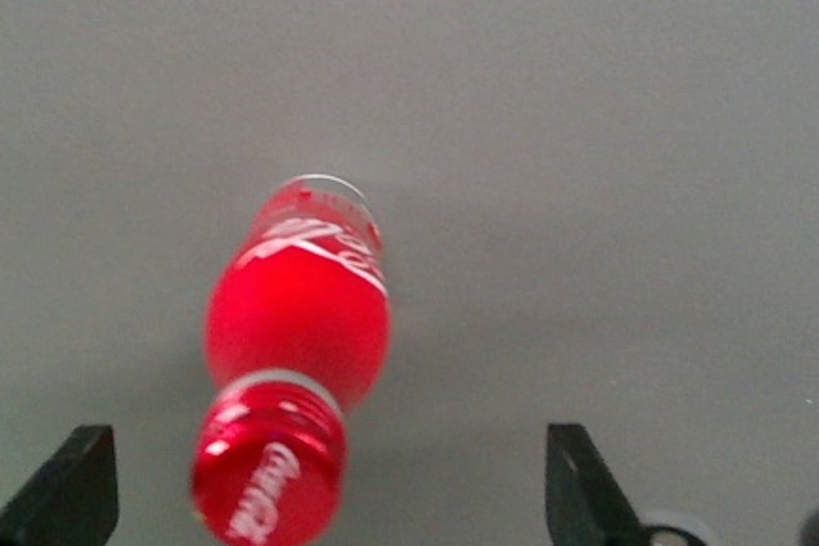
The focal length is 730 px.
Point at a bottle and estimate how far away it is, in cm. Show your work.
Position in the image: (298, 308)
Edges: (206, 356), (378, 372)
Apparent span = √((378 - 206)² + (372 - 356)²) = 173 px
True span ≈ 4.1 cm
Depth = focal length × true span / apparent span = 730 × 4.1 / 173 = 17.3 cm
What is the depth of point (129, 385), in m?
0.319
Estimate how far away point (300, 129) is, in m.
0.303
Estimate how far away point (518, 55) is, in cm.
30.2
